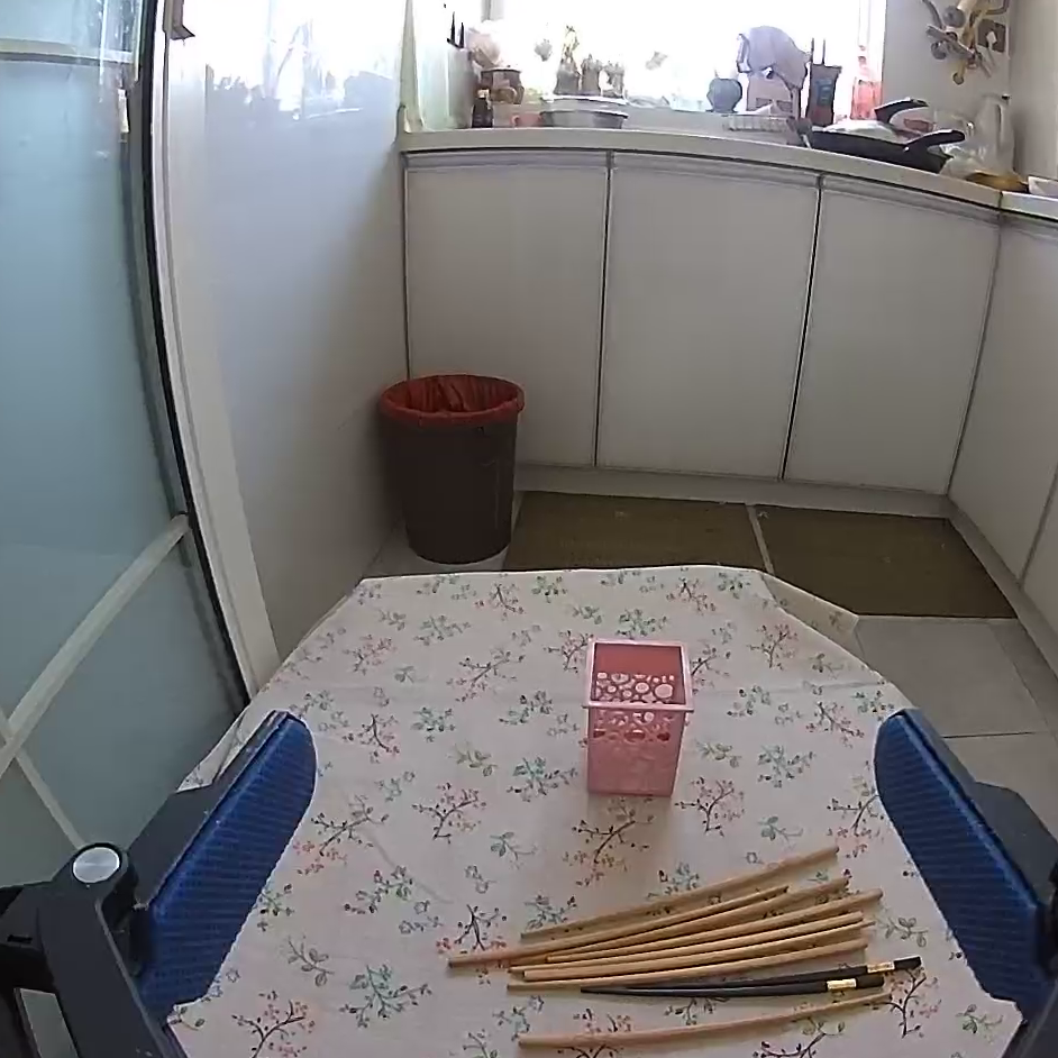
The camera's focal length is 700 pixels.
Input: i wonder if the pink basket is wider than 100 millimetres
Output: no
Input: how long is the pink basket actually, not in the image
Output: around 121 millimetres
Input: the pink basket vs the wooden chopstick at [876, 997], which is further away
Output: the pink basket
